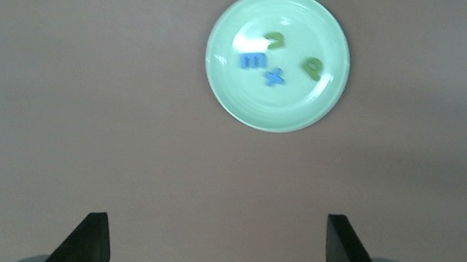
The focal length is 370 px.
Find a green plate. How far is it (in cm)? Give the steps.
Pixel: (277, 50)
Opposite edges: (213, 28), (341, 92)
Span in pixels = sqrt((341 - 213)**2 + (92 - 28)**2) = 143 px
Real span ~ 20.3 cm
Depth = focal length * real span / span in pixels = 370 * 20.3 / 143 = 52.5 cm
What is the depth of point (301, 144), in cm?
55.5
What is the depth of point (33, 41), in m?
0.612
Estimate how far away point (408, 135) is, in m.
0.528
